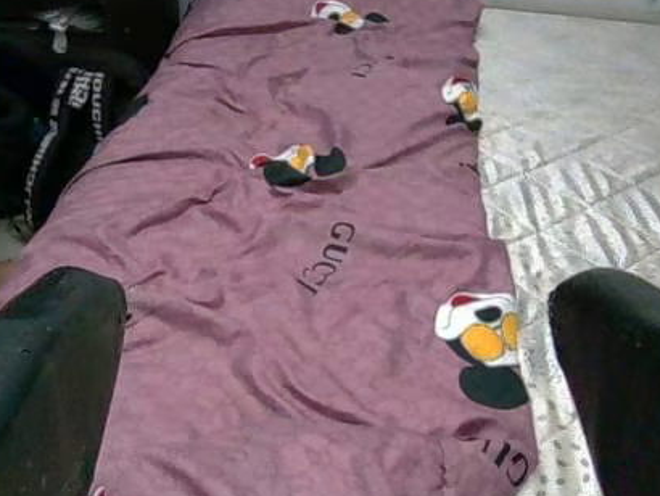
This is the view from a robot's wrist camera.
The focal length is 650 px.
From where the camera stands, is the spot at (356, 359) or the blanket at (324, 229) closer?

The spot at (356, 359).

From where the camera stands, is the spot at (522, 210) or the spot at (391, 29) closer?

The spot at (522, 210).

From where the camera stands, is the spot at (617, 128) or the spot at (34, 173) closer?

The spot at (617, 128).

